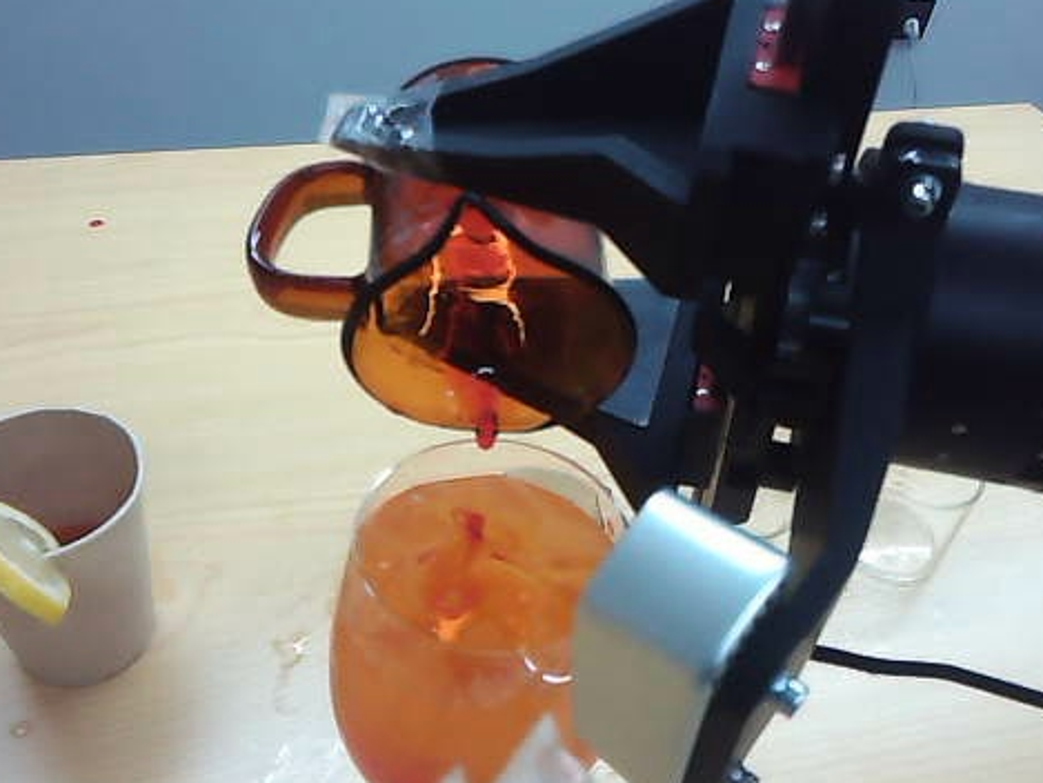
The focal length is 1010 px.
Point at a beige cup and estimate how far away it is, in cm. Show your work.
Location: (65, 468)
Edges: (23, 415), (44, 681)
Span in pixels = √((44 - 23)² + (681 - 415)²) = 267 px
Actual span ≈ 10.5 cm
Depth = focal length × actual span / span in pixels = 1010 × 10.5 / 267 = 39.7 cm
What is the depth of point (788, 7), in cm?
15.9
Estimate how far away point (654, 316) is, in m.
0.242
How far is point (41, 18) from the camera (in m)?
1.594
